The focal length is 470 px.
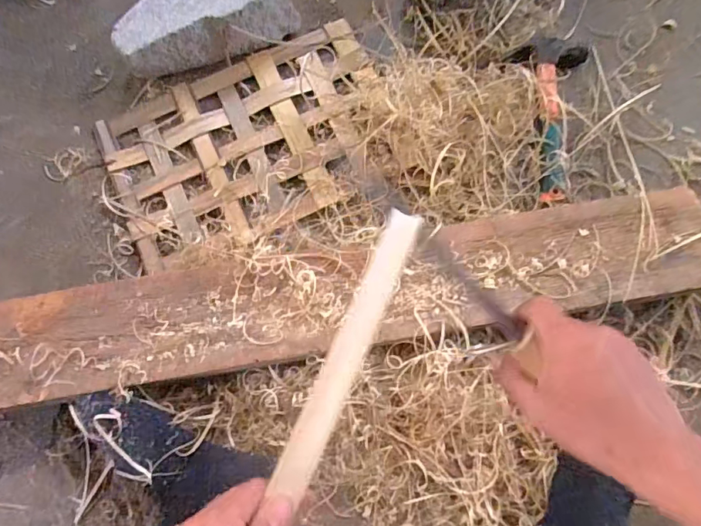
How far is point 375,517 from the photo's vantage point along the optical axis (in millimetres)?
484

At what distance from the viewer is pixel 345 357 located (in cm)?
30.5

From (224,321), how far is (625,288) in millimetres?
410

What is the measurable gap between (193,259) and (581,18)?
1.901 feet

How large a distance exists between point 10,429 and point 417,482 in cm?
44.3

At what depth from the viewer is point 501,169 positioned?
546 millimetres

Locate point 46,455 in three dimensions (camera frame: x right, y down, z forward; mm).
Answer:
(-329, 208, 491)

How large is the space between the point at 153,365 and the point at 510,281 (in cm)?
37.6

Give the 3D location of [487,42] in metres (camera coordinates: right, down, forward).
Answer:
(0.173, -0.280, 0.605)

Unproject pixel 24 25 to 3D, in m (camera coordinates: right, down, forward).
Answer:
(-0.428, -0.312, 0.594)

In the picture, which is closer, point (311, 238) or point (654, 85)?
point (311, 238)

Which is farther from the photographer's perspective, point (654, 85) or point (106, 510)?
point (654, 85)

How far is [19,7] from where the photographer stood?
1.961 feet

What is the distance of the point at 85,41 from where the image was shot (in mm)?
595

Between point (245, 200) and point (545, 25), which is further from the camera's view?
point (545, 25)

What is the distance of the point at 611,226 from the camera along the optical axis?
1.691 feet

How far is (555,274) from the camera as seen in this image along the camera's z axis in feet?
1.648

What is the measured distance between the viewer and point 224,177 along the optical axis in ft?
1.824

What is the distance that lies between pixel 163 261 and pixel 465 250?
0.340 meters

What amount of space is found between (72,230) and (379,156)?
373mm

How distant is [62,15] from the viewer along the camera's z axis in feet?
1.971
